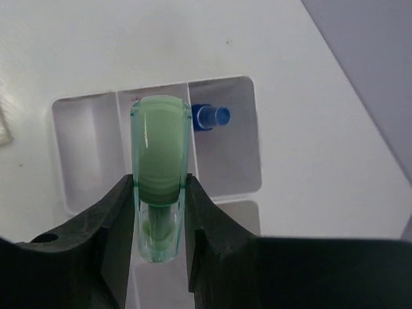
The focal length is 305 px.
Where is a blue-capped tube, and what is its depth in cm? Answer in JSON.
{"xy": [209, 116], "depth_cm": 23.1}
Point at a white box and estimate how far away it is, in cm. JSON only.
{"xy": [76, 161], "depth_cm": 30.4}
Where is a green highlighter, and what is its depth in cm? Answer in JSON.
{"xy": [159, 145], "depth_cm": 13.2}
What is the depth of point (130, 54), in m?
0.33
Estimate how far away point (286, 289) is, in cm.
3.0
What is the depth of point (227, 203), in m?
0.24
